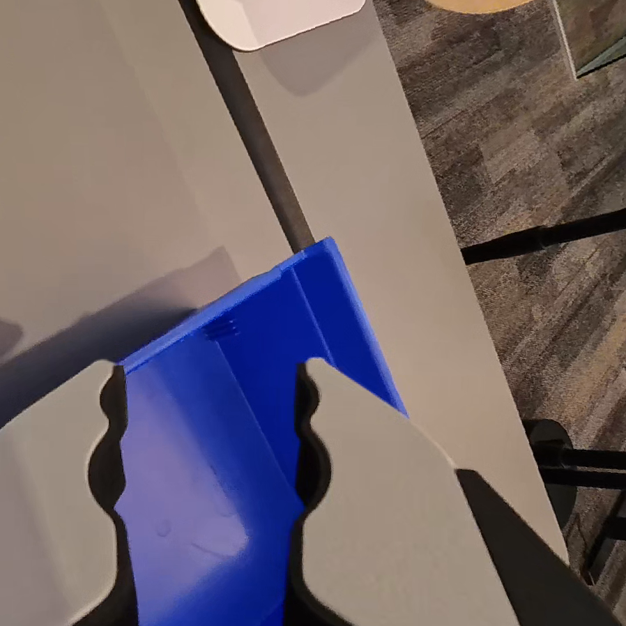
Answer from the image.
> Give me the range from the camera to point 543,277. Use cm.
That's 222.0 centimetres.
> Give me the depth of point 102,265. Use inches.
Maybe 11.3 inches.
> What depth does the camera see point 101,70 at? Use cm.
30.4 centimetres from the camera.
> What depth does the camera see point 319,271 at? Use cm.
26.6 centimetres, roughly.
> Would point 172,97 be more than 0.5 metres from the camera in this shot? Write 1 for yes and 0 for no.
0
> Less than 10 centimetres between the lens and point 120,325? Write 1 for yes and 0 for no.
0
